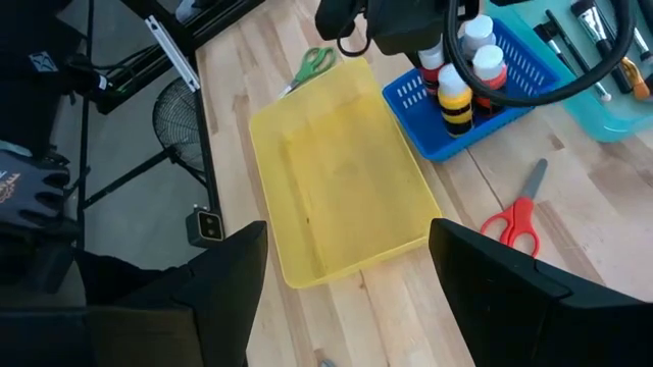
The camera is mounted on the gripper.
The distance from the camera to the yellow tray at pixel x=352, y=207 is 17.4 inches.
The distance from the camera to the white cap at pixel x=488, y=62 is 12.4 inches.
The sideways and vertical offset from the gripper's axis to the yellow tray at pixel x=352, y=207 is 1.0 inches to the right and 5.1 inches down.
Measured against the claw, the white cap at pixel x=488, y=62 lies right.
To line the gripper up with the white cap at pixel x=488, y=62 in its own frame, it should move 5.8 inches to the right and 2.1 inches up.
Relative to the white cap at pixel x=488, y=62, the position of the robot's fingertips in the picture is lower.
